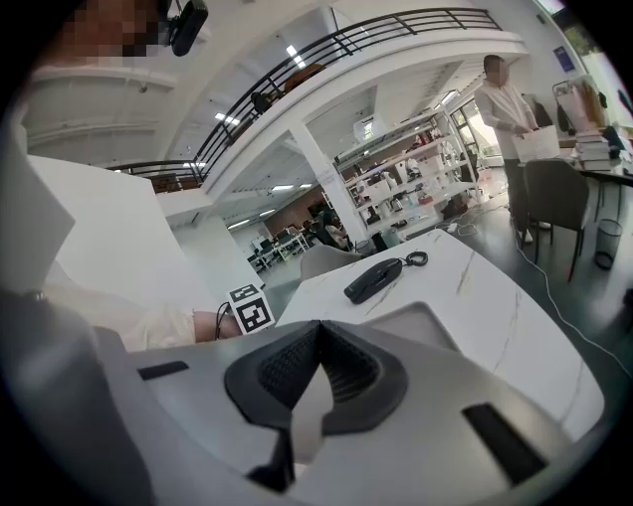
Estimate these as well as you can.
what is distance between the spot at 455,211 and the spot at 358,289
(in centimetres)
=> Somewhere around 255.0 centimetres.
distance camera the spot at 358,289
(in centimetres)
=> I'd say 40.7 centimetres.
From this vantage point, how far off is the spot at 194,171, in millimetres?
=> Looks like 2676 millimetres.
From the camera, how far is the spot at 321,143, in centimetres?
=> 336.9 centimetres, roughly.
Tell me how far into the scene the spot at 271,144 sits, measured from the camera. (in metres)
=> Around 2.063 metres.
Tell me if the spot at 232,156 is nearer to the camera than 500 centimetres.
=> Yep.
